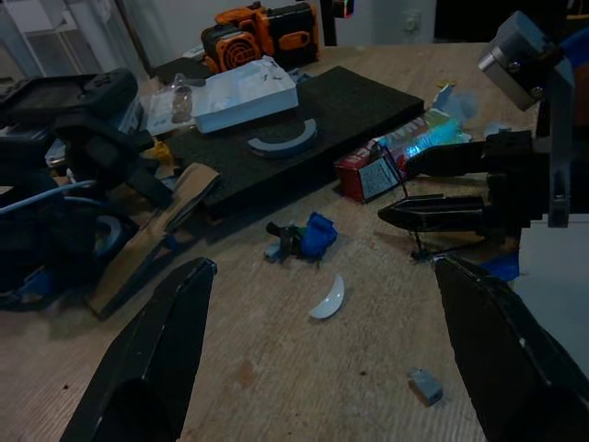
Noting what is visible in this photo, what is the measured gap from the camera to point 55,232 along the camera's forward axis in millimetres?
253

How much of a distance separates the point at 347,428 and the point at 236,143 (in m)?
0.262

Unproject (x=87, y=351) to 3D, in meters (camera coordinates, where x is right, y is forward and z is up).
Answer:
(-0.149, 0.257, -0.094)

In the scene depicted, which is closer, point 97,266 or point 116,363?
point 116,363

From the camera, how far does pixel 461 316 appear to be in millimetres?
91

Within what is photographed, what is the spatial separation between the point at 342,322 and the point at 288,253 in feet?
0.248

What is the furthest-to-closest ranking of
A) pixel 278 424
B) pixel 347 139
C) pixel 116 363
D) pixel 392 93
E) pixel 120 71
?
pixel 120 71 > pixel 392 93 > pixel 347 139 > pixel 278 424 > pixel 116 363

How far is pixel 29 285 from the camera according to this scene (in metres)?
0.285

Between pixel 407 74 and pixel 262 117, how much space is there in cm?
24.3

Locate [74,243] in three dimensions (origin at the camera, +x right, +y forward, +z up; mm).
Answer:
(-159, 259, -18)

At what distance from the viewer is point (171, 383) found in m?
0.074

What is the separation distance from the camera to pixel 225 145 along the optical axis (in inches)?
13.94

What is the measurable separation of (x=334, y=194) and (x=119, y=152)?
191 mm

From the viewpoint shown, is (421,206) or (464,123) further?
(464,123)

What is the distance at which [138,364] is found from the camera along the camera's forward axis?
0.066 m

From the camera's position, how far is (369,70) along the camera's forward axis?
53.6 centimetres

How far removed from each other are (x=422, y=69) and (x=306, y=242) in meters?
0.362

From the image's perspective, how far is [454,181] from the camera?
0.325 m

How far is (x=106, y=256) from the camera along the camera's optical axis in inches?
12.38

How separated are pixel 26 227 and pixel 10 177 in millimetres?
36

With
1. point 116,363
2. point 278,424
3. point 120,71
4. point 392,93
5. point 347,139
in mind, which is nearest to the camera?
point 116,363

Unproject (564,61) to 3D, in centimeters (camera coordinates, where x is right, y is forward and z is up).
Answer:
(13.7, 18.5, 8.0)

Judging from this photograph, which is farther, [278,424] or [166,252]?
[166,252]
